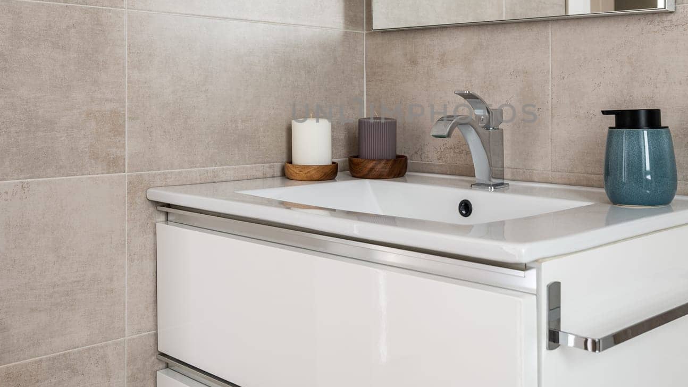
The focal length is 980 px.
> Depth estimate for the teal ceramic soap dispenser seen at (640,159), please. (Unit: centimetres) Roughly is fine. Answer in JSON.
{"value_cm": 129}
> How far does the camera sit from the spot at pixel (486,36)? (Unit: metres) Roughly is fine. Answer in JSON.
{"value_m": 1.66}
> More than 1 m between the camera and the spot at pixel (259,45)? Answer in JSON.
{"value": true}
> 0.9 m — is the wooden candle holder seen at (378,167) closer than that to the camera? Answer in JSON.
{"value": false}
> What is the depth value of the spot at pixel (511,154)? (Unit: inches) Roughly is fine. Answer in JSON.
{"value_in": 64}
